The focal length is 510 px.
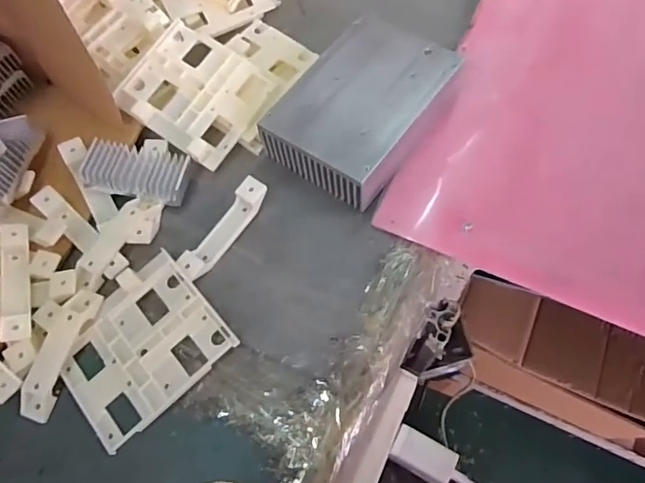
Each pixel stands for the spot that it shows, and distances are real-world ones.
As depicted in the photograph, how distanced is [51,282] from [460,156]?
0.389 metres

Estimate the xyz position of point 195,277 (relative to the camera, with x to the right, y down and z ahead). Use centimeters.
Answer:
(-11.2, 3.2, 44.2)

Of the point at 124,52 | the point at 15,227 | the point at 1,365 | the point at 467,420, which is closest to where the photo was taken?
the point at 1,365

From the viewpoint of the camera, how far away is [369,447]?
0.445 metres

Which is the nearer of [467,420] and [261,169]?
[261,169]

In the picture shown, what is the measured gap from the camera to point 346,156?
17.27 inches

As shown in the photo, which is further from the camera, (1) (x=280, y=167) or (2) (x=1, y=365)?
(1) (x=280, y=167)

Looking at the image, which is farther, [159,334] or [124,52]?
[124,52]

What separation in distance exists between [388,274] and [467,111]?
0.620 ft

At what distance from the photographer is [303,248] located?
46.1 centimetres

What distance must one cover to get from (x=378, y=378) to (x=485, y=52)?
1.160ft

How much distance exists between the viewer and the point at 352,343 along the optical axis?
419mm

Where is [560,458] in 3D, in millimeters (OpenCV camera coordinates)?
(491, 449, 1060)

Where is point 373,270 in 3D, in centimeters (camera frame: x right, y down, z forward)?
(4.4, 2.5, 44.7)

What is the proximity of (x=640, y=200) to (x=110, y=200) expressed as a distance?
19.44 inches

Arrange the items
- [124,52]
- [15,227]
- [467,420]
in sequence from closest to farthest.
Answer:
[15,227], [124,52], [467,420]

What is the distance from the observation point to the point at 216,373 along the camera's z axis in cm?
41.3

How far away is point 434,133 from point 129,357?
345 mm

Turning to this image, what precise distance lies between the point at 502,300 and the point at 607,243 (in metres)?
0.266

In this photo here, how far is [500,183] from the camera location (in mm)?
476

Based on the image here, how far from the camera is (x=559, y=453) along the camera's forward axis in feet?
3.485

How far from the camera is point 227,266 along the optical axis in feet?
1.502

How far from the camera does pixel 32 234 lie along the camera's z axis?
17.69 inches
